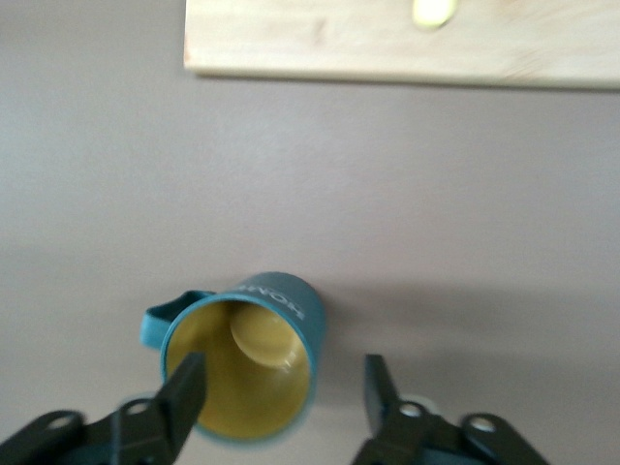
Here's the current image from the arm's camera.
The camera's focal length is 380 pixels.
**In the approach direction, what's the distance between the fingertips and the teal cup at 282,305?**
roughly 40mm

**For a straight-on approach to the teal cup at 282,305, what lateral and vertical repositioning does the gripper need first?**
left 5mm and up 17mm

